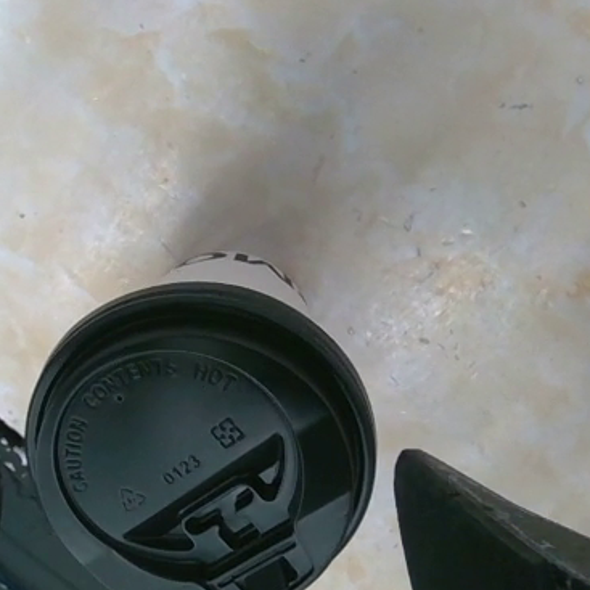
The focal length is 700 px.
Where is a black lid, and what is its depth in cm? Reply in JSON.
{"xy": [203, 439], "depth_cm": 16.1}
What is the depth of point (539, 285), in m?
0.261
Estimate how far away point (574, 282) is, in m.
0.259
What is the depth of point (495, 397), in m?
0.279
